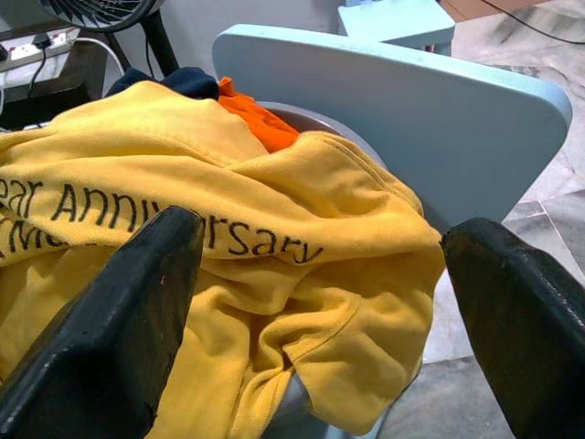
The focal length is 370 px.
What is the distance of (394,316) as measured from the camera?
0.805ft

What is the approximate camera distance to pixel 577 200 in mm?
992

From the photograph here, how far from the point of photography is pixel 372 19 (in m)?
1.128

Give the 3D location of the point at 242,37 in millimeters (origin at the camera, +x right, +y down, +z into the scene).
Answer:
(-55, -197, 406)

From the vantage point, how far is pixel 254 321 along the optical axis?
0.759 ft

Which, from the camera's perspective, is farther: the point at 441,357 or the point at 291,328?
the point at 441,357

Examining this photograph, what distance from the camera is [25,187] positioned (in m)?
0.200

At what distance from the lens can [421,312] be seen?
26.1 centimetres

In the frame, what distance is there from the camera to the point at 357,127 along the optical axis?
0.384 meters

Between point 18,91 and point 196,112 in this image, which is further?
point 18,91

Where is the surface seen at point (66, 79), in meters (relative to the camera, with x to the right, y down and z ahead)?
(-0.527, -0.318, 0.858)

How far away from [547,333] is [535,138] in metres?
0.290

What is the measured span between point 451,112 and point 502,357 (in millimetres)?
289

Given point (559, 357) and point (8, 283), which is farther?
point (8, 283)

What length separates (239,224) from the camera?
207mm

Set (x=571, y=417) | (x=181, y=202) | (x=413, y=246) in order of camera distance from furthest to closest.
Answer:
1. (x=413, y=246)
2. (x=181, y=202)
3. (x=571, y=417)

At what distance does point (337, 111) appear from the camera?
0.386 m

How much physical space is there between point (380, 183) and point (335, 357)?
0.119 m

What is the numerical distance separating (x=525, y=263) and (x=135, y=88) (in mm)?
265

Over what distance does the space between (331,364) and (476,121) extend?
23.6cm

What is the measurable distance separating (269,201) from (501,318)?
15.6 centimetres

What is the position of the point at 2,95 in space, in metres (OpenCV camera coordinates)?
(-0.661, -0.274, 0.840)

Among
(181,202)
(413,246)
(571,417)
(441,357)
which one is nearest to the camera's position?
(571,417)
